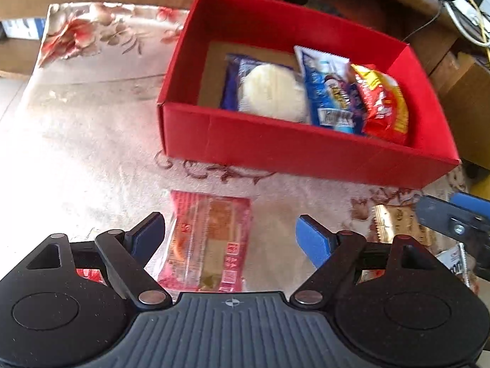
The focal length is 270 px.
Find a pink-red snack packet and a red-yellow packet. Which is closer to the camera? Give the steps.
Pink-red snack packet: pixel (207, 244), depth ≈ 16.7 cm
Red-yellow packet: pixel (383, 103), depth ≈ 22.3 cm
Compare the depths: 16.7 < 22.3
Closer to the camera: pink-red snack packet
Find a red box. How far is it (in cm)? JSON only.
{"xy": [289, 145], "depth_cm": 19.0}
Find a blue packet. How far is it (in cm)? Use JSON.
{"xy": [330, 95], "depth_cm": 22.9}
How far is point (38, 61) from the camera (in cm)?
26.7
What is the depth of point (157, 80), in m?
0.26
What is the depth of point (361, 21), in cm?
35.9
